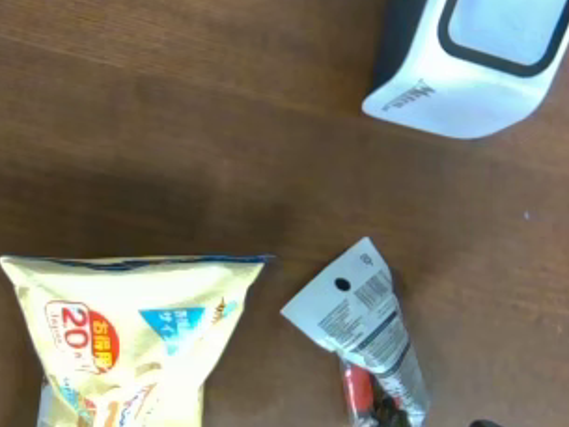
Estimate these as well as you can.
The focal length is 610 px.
From the lens, the spot at (303, 10) is about 39 cm away.
The depth of the spot at (183, 81) is 36 cm.
From the spot at (161, 168) to the spot at (228, 301) it is 9 cm.
Judging by eye, the spot at (209, 347) is 30 cm from the camera.
The distance between the lens and the spot at (161, 168) is 35 cm.
In this image, the spot at (185, 60) is behind the spot at (109, 273) by roughly 8 cm.
Going straight from the spot at (109, 273) to the spot at (185, 60) covers 15 cm.
From the spot at (303, 10) to the spot at (209, 347) it is 22 cm.
